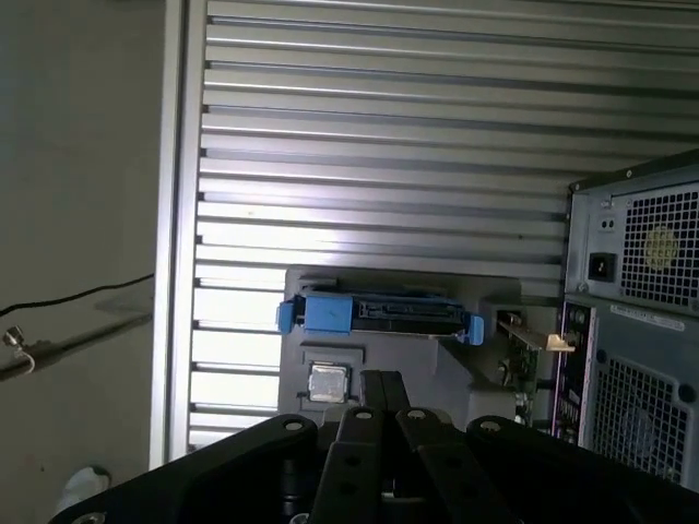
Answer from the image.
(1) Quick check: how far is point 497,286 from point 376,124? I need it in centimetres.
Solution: 19
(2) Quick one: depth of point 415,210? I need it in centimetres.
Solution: 40
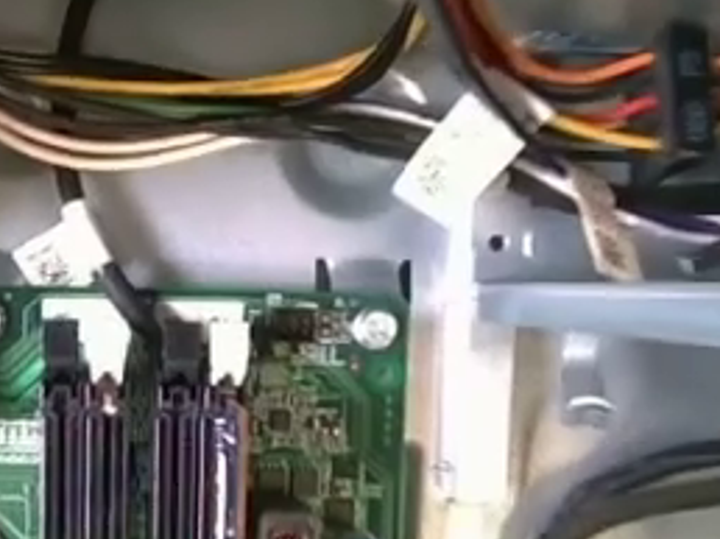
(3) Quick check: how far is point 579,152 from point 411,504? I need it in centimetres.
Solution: 7
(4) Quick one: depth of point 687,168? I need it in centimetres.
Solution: 20
